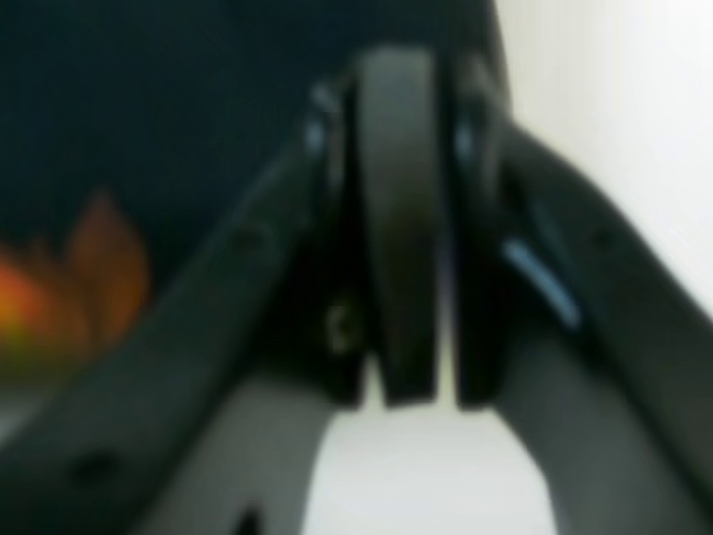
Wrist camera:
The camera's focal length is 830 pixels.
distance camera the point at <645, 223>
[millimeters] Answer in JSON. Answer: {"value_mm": 185}
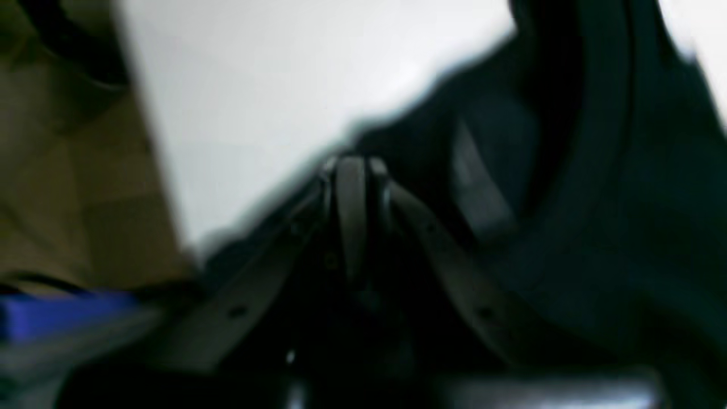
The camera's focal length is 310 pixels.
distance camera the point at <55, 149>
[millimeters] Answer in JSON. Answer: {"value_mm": 769}
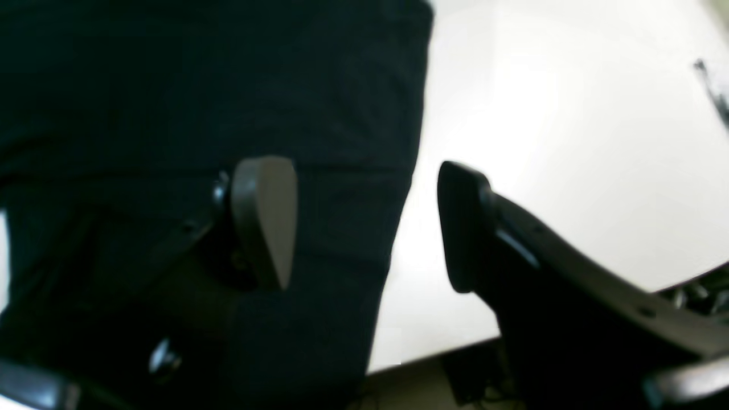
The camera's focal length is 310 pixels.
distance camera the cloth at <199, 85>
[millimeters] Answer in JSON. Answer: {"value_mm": 227}
